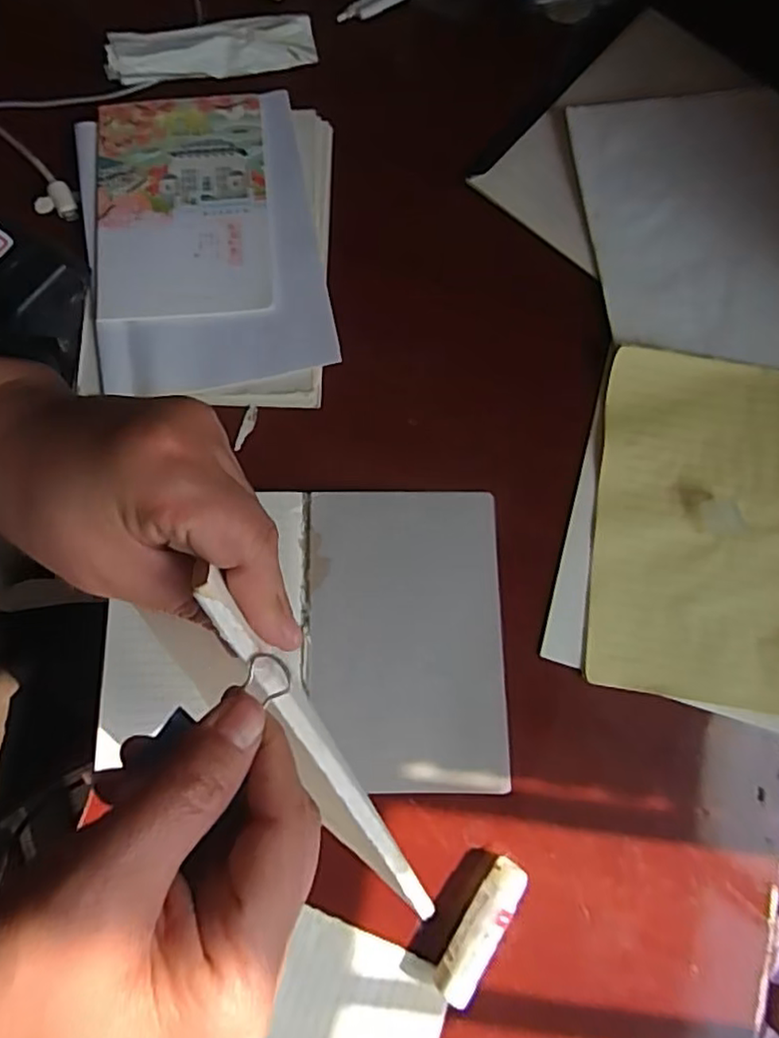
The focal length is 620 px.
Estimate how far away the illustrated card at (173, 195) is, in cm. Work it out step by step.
Opposite edges: (186, 99), (186, 318)
Physical size ≈ 18.3 cm
Size in pixels = 318 − 99 = 219 px
Distance from the camera = focal length × physical size / size in pixels = 620 × 18.3 / 219 = 51.8 cm
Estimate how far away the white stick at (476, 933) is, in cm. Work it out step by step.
Opposite edges: (516, 863), (444, 1001)
Physical size ≈ 10.1 cm
Size in pixels = √((516 − 444)² + (1001 − 863)²) = 156 px
Distance from the camera = focal length × physical size / size in pixels = 620 × 10.1 / 156 = 40.1 cm
